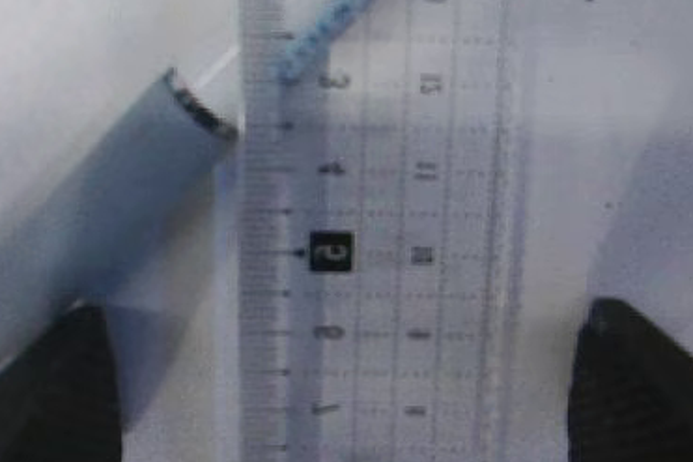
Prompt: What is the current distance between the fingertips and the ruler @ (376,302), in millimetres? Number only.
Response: 13

